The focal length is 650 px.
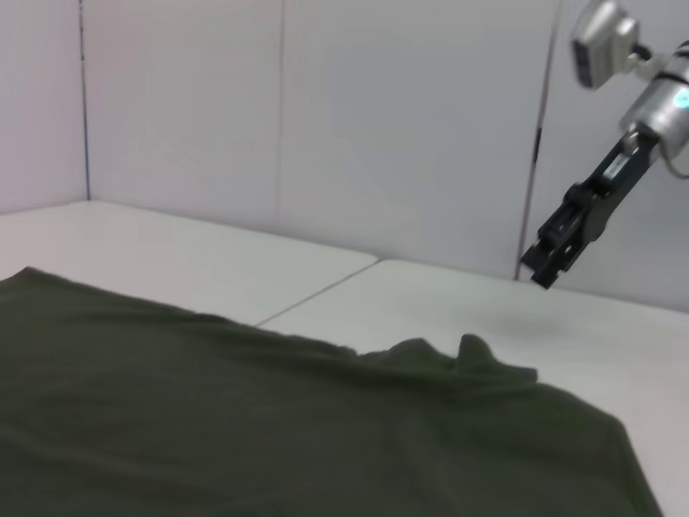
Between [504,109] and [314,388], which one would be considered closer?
[314,388]

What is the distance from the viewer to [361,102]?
0.891 metres

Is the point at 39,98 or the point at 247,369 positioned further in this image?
the point at 39,98

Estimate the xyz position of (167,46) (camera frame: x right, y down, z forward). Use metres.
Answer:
(-0.257, -0.327, 1.000)

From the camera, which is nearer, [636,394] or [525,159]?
[636,394]

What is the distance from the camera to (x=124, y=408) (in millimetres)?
476

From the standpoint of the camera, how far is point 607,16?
1.908ft

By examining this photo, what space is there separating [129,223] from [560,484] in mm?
767

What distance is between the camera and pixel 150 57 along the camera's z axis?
1.017 meters

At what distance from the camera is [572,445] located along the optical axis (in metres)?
0.456

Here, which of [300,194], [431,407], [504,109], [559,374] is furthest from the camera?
[300,194]

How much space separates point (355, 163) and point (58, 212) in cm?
48.5

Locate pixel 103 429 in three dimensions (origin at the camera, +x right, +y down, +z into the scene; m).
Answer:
(-0.158, 0.113, 0.448)

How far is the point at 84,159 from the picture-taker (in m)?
1.106

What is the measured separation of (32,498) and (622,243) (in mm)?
681

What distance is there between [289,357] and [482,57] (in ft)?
1.539

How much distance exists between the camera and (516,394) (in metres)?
0.507

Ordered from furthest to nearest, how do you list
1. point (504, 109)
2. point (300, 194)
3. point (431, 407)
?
point (300, 194)
point (504, 109)
point (431, 407)

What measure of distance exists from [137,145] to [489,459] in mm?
824

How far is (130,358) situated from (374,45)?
530 millimetres

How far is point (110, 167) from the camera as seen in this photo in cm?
110.1

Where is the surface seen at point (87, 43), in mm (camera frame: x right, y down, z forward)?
(-398, -351, 1058)

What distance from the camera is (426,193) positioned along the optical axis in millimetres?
881
